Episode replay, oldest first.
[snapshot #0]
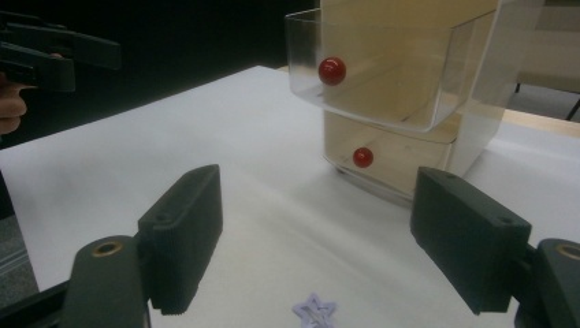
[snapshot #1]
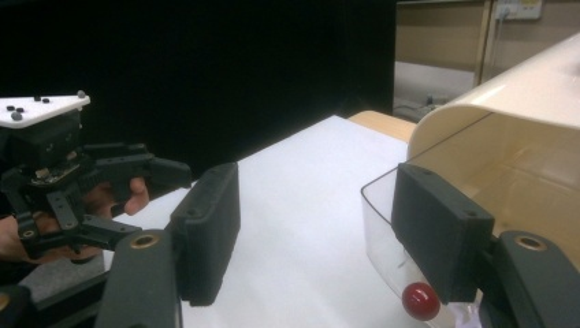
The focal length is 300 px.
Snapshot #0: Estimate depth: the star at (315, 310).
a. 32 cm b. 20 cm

b

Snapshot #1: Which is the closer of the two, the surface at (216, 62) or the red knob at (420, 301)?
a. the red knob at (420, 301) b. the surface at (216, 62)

a

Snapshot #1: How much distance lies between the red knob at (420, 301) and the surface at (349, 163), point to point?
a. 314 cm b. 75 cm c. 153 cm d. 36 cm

d

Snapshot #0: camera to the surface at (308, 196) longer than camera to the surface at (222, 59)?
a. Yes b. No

b

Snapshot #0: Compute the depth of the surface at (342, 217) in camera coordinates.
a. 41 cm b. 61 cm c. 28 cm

c

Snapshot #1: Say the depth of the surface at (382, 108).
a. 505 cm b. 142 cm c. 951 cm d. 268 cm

b

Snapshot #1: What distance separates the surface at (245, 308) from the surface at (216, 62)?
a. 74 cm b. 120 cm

a

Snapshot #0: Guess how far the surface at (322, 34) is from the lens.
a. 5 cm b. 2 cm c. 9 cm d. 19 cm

d

